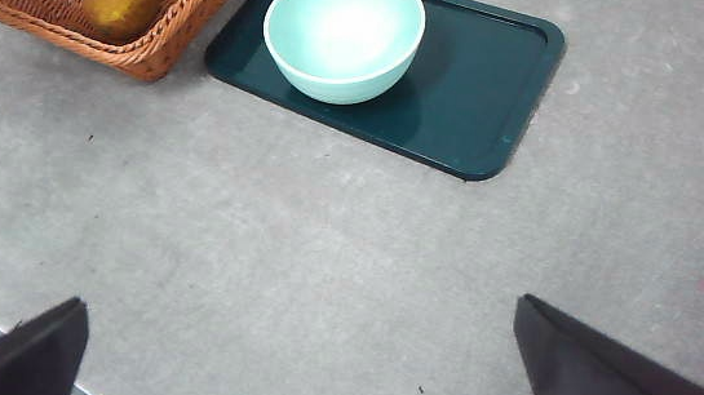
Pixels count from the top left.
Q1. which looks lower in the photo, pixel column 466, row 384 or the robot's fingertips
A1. Pixel column 466, row 384.

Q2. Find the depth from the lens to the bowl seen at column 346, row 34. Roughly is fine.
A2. 48 cm.

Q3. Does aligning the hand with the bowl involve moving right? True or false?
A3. True.

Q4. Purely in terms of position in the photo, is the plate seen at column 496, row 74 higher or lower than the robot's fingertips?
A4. Higher.

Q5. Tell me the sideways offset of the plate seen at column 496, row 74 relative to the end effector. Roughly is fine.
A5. Right by 15 cm.

